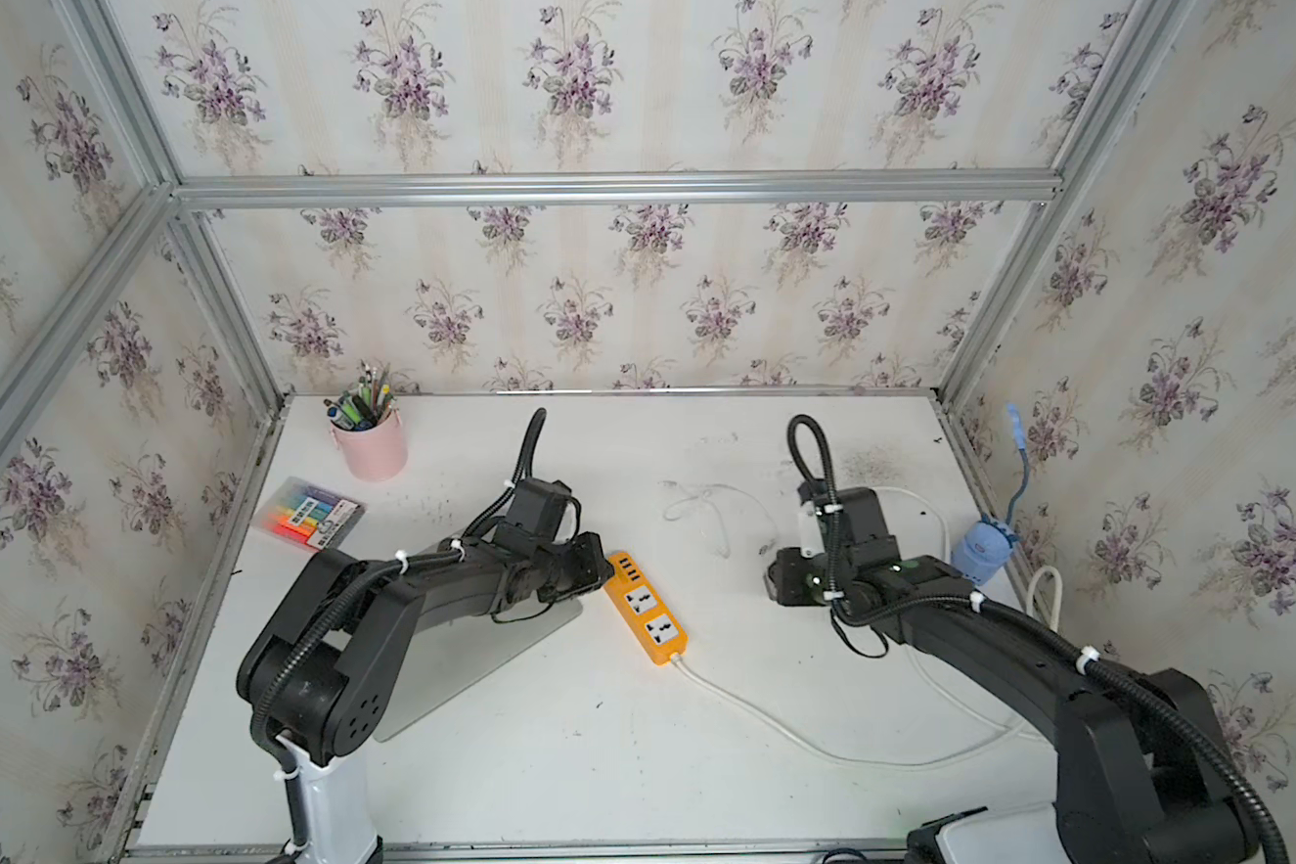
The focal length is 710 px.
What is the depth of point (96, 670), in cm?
82.8
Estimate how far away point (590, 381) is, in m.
1.236
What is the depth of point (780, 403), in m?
1.261
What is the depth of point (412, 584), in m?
0.559
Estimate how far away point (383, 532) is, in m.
1.043
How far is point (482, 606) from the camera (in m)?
0.684
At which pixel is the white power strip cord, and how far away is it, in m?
(685, 694), 0.897 m
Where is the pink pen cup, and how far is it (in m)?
(379, 453), 1.043 m
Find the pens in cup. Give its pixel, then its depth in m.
(372, 401), 1.049 m
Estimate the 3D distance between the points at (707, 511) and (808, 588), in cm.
29.7
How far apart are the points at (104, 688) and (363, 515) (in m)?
0.372
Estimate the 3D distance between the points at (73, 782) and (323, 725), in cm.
52.3
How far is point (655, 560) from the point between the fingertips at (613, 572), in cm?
7.1
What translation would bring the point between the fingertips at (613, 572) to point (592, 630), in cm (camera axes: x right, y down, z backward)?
-2.9, 7.4, 1.3
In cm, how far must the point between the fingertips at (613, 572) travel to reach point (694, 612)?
11.9
